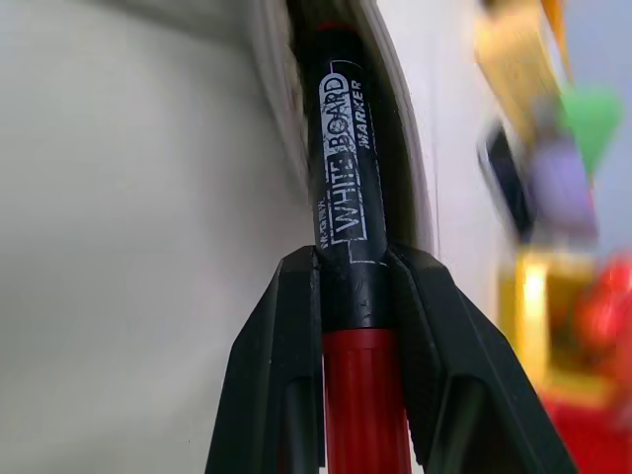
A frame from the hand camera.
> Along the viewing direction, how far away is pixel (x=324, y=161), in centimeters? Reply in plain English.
Measured from the camera, pixel (x=324, y=161) is 10.0 cm away.
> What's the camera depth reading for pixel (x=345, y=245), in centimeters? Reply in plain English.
In camera coordinates, pixel (x=345, y=245) has a depth of 8.9 cm.
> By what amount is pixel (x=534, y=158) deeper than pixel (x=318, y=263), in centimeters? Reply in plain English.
Relative to the camera, pixel (x=534, y=158) is deeper than pixel (x=318, y=263) by 32.3 cm.
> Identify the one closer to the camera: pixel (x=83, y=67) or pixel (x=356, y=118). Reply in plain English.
Out of pixel (x=83, y=67) and pixel (x=356, y=118), closest to the camera is pixel (x=356, y=118).
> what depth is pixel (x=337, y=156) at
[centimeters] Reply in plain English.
The camera sees pixel (x=337, y=156) at a depth of 9.9 cm.
